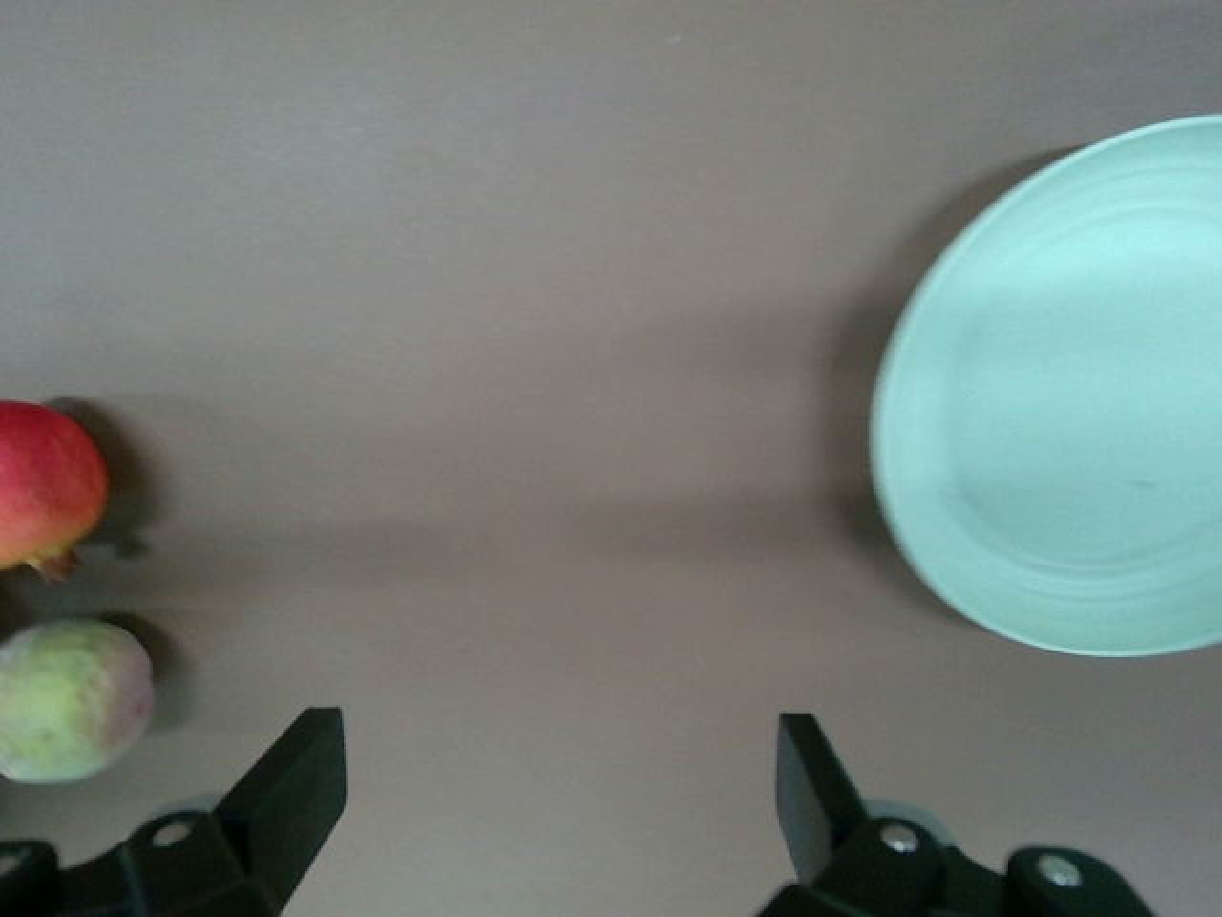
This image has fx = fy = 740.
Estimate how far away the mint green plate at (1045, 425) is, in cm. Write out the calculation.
True size ≈ 20.8 cm
Opposite edges: (1046, 169), (1046, 646)
Apparent size = 646 - 169 = 477 px
Depth = focal length · true size / apparent size = 740 · 20.8 / 477 = 32.3 cm
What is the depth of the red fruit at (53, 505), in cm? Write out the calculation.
True size ≈ 8.1 cm
Opposite edges: (53, 411), (53, 579)
Apparent size = 579 - 411 = 168 px
Depth = focal length · true size / apparent size = 740 · 8.1 / 168 = 35.7 cm
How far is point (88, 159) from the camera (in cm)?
33.0
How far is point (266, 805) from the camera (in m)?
0.116
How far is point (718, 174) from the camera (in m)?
0.311
